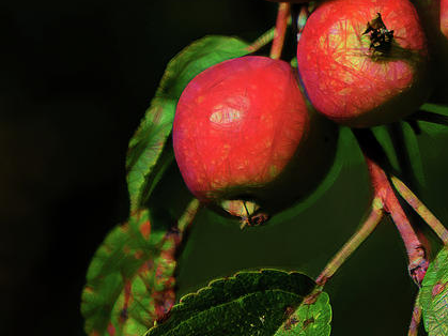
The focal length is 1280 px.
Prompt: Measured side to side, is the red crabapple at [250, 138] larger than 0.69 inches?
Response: Yes

